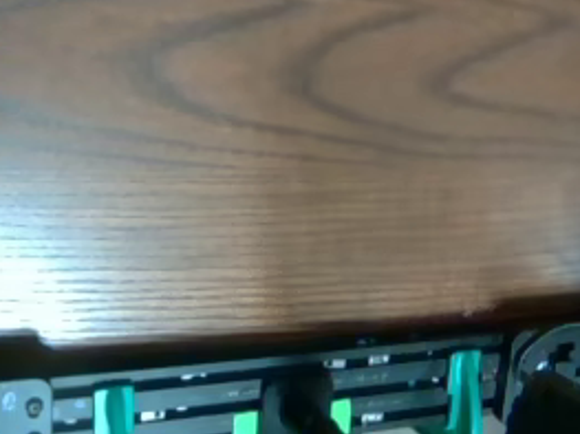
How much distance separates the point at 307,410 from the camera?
43.2 cm

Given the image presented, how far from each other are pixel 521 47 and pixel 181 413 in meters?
0.31

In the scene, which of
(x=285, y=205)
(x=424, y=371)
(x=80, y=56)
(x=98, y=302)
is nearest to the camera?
(x=80, y=56)

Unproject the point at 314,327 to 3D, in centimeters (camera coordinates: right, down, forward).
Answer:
(1.3, 6.8, 46.7)

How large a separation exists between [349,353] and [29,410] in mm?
193

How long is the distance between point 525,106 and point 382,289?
153mm

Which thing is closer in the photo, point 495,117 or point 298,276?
point 298,276

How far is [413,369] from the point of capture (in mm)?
477

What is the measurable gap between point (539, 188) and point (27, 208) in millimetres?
340

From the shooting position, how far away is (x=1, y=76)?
345 millimetres

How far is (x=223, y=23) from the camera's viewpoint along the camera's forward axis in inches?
15.37

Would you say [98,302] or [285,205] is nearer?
[98,302]

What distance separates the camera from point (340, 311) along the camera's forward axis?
0.47m

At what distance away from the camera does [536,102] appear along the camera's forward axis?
1.636 feet

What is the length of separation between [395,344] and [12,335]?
0.767ft

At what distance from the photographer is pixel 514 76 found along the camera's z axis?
0.48m

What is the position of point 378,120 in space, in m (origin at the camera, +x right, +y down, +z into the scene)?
(0.052, -0.060, 0.449)

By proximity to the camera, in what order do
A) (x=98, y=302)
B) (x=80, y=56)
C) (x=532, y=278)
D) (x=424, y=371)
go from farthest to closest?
1. (x=532, y=278)
2. (x=424, y=371)
3. (x=98, y=302)
4. (x=80, y=56)

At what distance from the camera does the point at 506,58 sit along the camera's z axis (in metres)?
0.48

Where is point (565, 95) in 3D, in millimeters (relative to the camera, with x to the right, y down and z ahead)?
(180, -82, 508)

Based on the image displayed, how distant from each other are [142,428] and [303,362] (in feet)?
0.34

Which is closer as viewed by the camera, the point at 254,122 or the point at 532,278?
the point at 254,122

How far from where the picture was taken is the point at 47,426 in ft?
1.23
